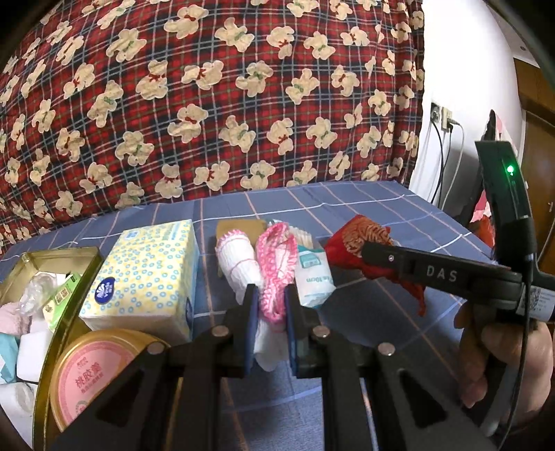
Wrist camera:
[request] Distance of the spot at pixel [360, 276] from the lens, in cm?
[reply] 22.6 cm
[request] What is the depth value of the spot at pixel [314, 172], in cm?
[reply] 47.2 cm
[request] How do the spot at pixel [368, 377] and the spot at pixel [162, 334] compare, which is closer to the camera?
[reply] the spot at pixel [368, 377]
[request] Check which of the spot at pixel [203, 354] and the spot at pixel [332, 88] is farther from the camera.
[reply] the spot at pixel [332, 88]
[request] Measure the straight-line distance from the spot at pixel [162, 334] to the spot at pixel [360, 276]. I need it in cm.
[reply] 20.8 cm
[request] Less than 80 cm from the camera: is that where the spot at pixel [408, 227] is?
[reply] yes
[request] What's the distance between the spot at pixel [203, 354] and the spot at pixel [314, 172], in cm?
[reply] 46.8 cm
